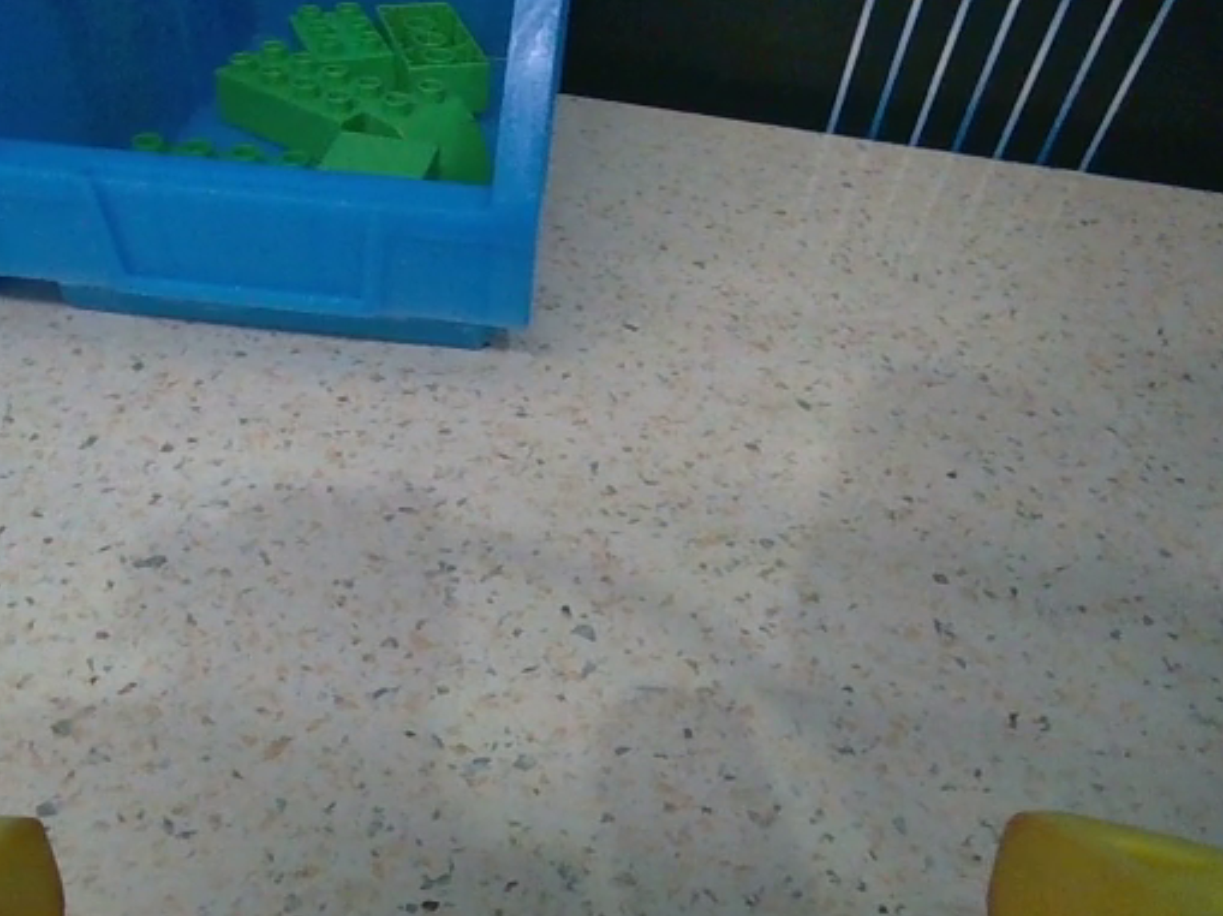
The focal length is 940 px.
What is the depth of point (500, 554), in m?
0.226
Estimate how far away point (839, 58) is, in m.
0.401
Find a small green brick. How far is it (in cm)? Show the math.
Location: (356, 152)
Endpoints: (329, 150), (437, 160)
Size in the image = √((437 - 329)² + (160 - 150)²) = 108 px
True size ≈ 3.3 cm
Distance = focal length × true size / size in the image = 940 × 3.3 / 108 = 28.7 cm
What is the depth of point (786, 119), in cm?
42.3
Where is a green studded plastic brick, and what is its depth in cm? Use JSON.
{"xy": [337, 37], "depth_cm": 36.9}
